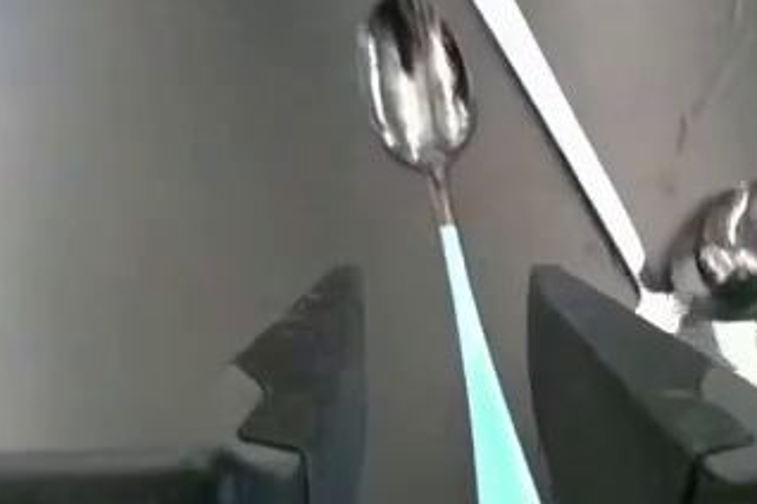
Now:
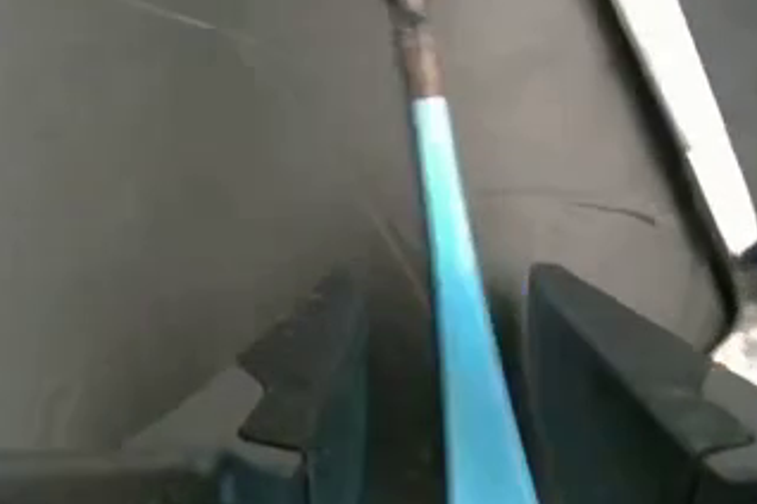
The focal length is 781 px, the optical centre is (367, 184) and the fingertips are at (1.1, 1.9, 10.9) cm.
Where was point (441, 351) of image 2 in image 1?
[466, 386]
